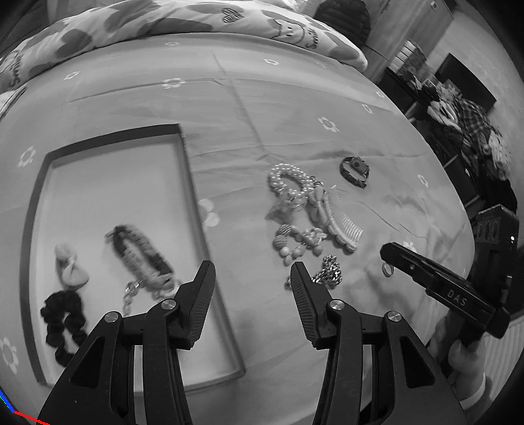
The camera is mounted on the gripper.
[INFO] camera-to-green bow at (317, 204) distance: 235 millimeters
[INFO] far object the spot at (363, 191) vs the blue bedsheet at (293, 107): the blue bedsheet at (293, 107)
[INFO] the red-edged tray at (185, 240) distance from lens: 189 millimeters
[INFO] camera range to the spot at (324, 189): 252 millimeters
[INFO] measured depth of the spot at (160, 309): 71 millimeters
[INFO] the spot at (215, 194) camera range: 226 millimeters
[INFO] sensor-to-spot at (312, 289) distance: 88 millimeters
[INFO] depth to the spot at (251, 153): 271 millimeters
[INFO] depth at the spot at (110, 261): 156 millimeters
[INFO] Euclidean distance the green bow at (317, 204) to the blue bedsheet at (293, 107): 247 millimeters
